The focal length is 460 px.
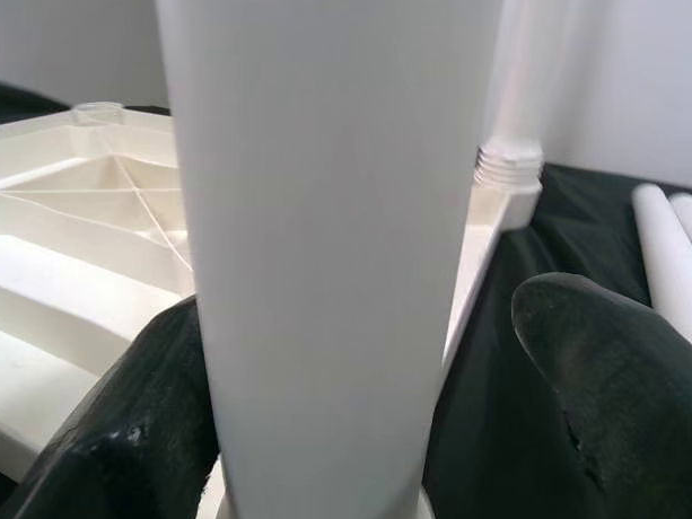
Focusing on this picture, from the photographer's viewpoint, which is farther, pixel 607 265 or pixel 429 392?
pixel 607 265

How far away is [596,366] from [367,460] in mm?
37

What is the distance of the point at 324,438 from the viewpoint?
0.06m

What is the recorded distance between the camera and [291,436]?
63 mm

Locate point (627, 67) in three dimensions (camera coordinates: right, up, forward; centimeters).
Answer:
(22.4, 15.3, 36.5)

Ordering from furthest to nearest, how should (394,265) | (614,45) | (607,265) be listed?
(614,45) → (607,265) → (394,265)

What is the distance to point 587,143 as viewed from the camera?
0.40 meters

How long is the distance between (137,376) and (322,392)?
25 mm

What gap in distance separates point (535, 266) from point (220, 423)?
22.3 centimetres

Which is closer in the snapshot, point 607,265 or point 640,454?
point 640,454

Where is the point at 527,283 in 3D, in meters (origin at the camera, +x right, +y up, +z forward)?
(0.037, -0.005, 0.093)

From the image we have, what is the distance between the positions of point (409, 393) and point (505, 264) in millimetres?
213

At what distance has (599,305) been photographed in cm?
7.4

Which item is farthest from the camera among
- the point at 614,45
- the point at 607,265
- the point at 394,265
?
the point at 614,45

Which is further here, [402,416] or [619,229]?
[619,229]

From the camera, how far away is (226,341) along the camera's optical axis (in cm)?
6.1

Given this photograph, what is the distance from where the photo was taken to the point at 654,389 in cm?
6.1

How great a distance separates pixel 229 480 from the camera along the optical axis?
7.1 centimetres

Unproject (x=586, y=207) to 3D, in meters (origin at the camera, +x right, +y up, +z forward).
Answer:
(0.169, 0.037, 0.322)

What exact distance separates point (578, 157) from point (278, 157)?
0.42 m

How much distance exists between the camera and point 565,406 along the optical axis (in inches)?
2.91

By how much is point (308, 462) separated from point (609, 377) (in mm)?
45

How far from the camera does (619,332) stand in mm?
69
